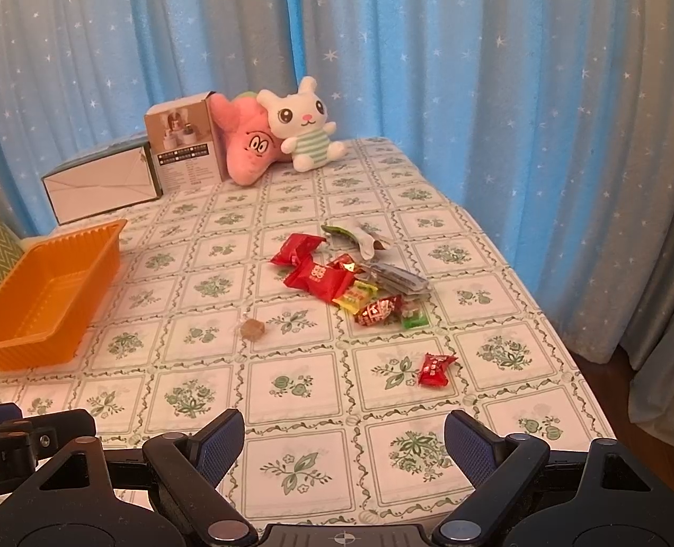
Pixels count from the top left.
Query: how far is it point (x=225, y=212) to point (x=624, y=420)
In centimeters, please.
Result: about 135.5 cm
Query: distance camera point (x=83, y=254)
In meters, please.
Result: about 0.563 m
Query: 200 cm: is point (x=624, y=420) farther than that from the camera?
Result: no
